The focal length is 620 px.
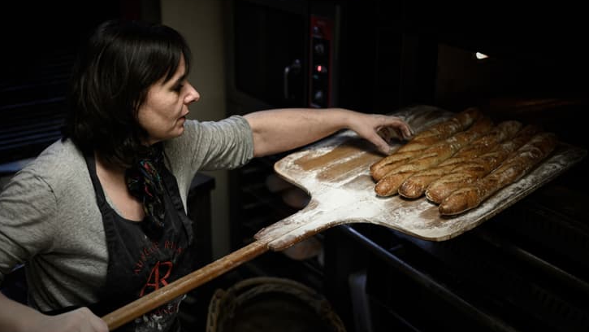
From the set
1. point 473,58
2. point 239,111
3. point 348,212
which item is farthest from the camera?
point 239,111

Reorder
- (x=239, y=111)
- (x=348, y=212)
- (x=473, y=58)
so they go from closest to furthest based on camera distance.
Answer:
(x=348, y=212), (x=473, y=58), (x=239, y=111)

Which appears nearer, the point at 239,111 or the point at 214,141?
the point at 214,141

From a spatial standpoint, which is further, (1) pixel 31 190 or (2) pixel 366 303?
(2) pixel 366 303

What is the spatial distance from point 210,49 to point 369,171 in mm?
1742

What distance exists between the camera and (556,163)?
6.68 ft

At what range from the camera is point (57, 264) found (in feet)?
5.70

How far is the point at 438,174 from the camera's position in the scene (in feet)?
6.73

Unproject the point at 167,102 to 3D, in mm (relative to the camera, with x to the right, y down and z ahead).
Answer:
(-352, -177, 1733)

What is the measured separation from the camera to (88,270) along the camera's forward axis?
175cm

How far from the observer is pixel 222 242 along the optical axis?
3985 mm

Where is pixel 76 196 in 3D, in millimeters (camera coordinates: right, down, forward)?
(-586, 82, 1679)

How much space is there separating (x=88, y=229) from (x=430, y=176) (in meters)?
1.07

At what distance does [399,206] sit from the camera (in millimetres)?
1938

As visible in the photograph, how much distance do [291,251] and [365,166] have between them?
3.90 feet

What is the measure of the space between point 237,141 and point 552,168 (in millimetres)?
1041

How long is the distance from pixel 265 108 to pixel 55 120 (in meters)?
1.07

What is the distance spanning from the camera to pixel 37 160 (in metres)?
1.67

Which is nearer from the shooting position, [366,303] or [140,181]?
[140,181]

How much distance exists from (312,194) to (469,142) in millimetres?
645

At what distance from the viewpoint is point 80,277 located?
1.77 m

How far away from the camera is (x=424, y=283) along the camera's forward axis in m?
2.08

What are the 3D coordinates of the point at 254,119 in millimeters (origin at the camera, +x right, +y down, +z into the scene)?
(-140, -164, 2195)
